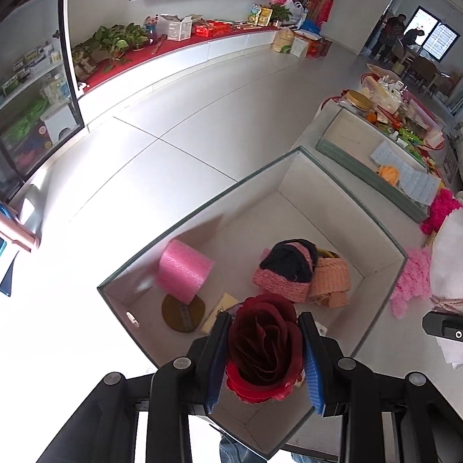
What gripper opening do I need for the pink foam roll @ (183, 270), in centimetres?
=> 4.7 centimetres
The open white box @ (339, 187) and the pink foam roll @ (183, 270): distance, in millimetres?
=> 205 millimetres
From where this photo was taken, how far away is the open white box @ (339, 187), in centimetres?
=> 27.4 centimetres
